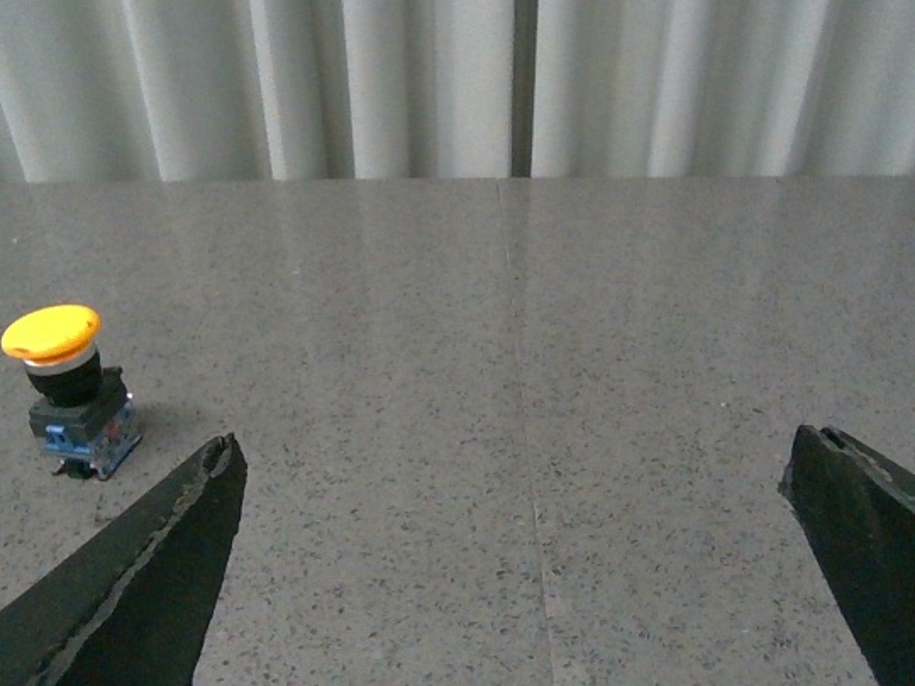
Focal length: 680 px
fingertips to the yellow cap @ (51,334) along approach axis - 0.164 metres
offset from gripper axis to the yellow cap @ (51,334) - left: 0.175 metres; down: 0.086 metres
